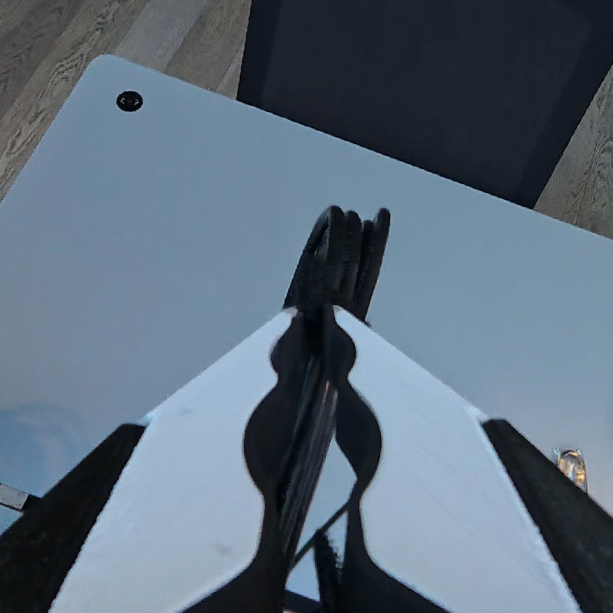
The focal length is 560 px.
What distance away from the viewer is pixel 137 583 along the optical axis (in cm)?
6.6

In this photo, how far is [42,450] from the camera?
0.621 meters

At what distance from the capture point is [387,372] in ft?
0.346

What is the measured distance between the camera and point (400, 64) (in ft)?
2.532

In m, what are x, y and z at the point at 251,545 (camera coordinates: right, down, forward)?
(-0.007, 0.032, 0.071)

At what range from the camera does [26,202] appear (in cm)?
74.6

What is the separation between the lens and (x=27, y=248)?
0.720 meters

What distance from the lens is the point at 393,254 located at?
76.2 centimetres

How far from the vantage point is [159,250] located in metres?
0.735

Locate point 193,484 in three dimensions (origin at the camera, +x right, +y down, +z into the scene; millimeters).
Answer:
(-17, 27, 81)

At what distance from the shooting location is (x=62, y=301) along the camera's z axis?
69.6cm
